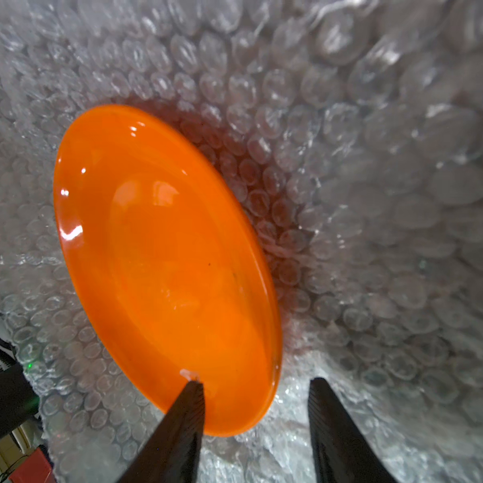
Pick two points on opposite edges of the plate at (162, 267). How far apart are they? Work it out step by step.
True span ≈ 13.3 cm
Edge pixels: (90, 109), (247, 430)
Apparent span = sqrt((247 - 90)^2 + (430 - 109)^2) = 357 px
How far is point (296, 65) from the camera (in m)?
0.07
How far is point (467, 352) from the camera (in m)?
0.08
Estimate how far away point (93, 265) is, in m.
0.17
